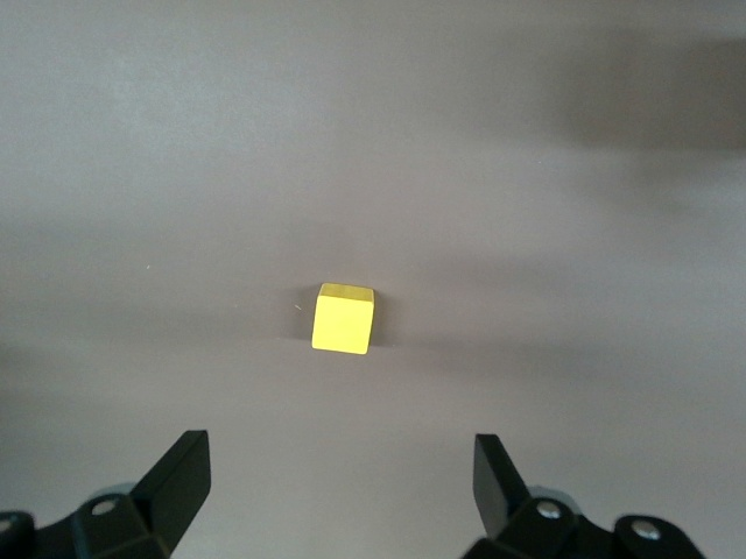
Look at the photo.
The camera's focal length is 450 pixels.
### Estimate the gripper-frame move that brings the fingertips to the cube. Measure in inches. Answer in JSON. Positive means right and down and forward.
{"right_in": -0.6, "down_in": 0.0, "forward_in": 9.1}

